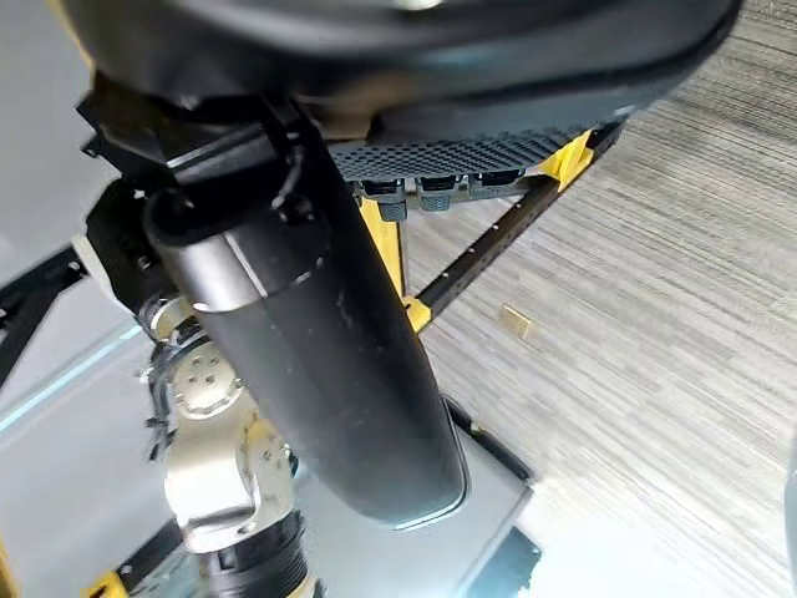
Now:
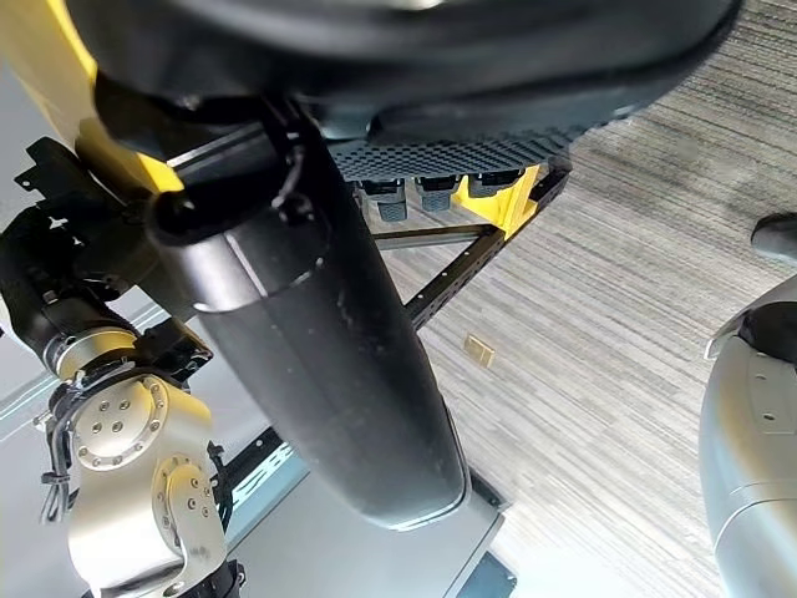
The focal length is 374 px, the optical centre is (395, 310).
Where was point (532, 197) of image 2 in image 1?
[588, 145]
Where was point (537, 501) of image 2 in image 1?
[568, 474]
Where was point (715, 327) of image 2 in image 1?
[781, 282]
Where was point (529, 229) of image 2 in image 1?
[578, 186]
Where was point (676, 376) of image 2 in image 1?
[733, 339]
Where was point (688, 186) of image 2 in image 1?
[760, 126]
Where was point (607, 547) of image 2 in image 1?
[641, 520]
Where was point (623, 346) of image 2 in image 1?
[675, 309]
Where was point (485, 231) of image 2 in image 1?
[537, 180]
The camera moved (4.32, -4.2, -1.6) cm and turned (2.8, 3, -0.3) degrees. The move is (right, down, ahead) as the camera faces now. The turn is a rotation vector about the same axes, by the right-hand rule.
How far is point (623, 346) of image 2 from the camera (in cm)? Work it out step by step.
Match in image 1: (675, 309)
Lens distortion: small
Corrected for the turn = (675, 309) rotated by (-2.8, -3, 0.3) degrees = (646, 328)
Disparity in x = 646 - 623 = 23 px
Pixels from centre = 646 - 395 = 251 px
Depth = (focal length * move right - pixels from centre * move ahead) / disparity = (374 * 4.32 - 251 * (-1.6)) / 23 = (1615.68 - (-401.6)) / 23 = 2017.28 / 23 = 87.7 cm
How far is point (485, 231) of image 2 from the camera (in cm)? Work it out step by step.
Match in image 1: (537, 180)
Lens distortion: small
Corrected for the turn = (537, 180) rotated by (-2.8, -3, 0.3) degrees = (514, 203)
Disparity in x = 514 - 485 = 29 px
Pixels from centre = 514 - 395 = 119 px
Depth = (focal length * move right - pixels from centre * move ahead) / disparity = (374 * 4.32 - 119 * (-1.6)) / 29 = (1615.68 - (-190.4)) / 29 = 1806.08 / 29 = 62.3 cm
